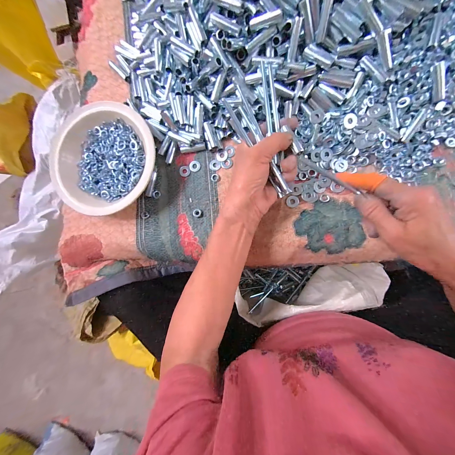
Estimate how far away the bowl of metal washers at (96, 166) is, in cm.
31.9
